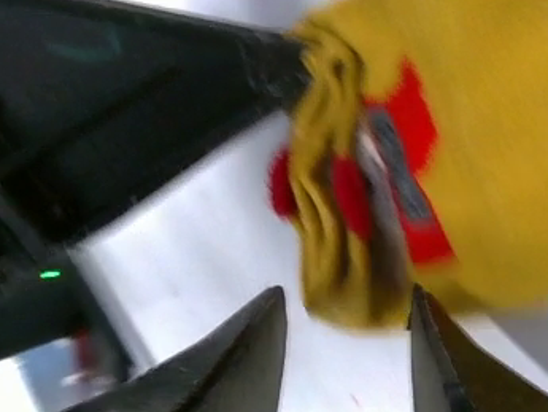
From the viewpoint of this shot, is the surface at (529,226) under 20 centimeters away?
Yes
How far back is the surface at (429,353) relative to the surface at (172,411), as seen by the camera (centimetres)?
2.1
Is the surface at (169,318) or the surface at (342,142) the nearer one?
surface at (342,142)
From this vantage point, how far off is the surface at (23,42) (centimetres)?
15.4
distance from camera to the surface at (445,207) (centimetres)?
13.4
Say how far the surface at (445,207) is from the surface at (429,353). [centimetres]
4.3
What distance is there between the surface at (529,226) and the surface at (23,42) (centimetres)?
12.0
